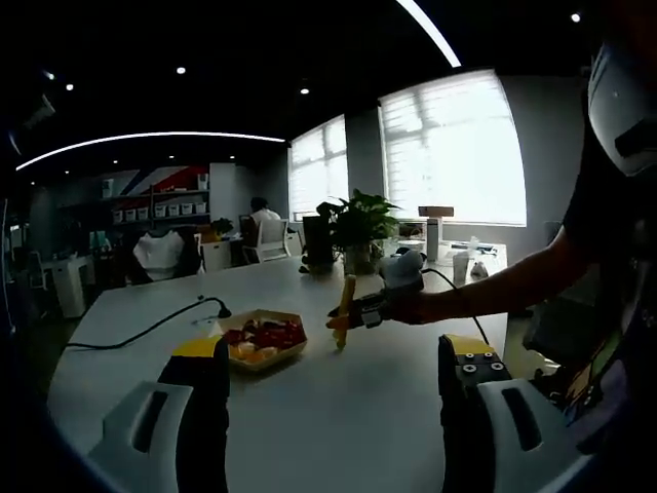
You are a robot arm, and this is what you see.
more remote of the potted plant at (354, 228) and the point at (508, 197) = The point at (508, 197)
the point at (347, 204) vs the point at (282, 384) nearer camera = The point at (282, 384)
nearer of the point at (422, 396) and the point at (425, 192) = The point at (422, 396)
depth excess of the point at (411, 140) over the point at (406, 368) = 195.2 cm
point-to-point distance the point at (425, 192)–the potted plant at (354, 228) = 171.5 cm
